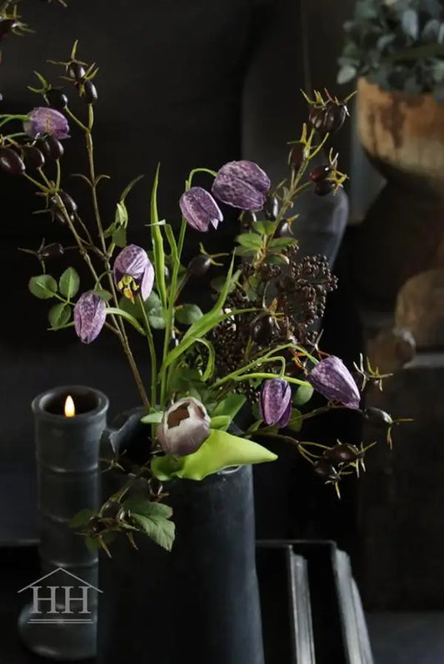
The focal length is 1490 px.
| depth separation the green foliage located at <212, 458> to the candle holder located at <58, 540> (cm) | 22 |
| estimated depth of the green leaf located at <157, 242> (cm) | 139 |
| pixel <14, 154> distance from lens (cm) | 135 |
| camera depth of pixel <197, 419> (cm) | 129 |
